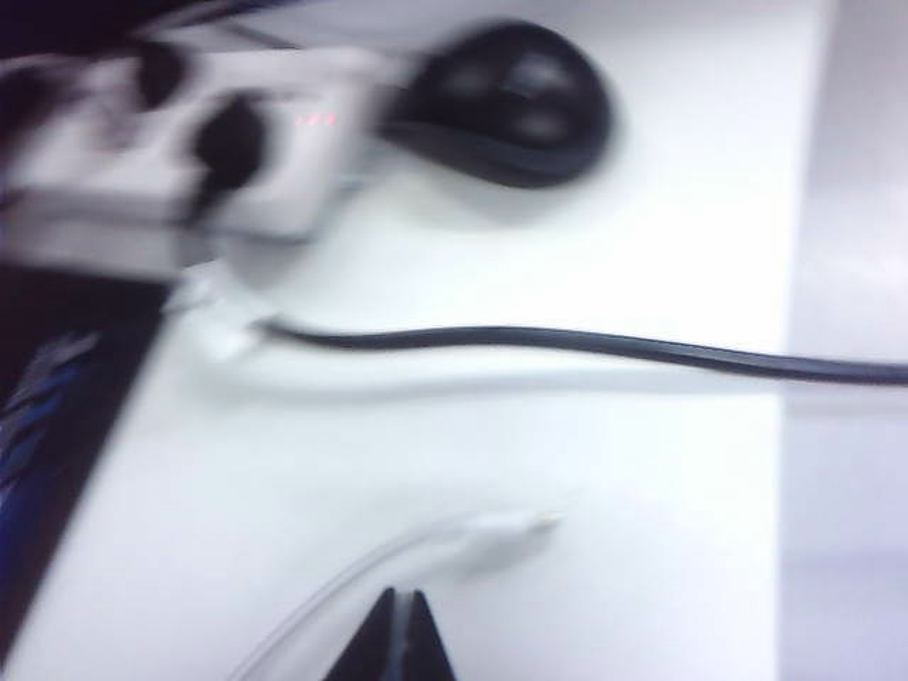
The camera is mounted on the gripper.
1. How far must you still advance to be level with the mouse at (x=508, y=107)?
That'd be 180 mm.
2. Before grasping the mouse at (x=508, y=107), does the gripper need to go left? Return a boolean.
false
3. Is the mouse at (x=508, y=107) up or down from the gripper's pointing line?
The gripper should go up.
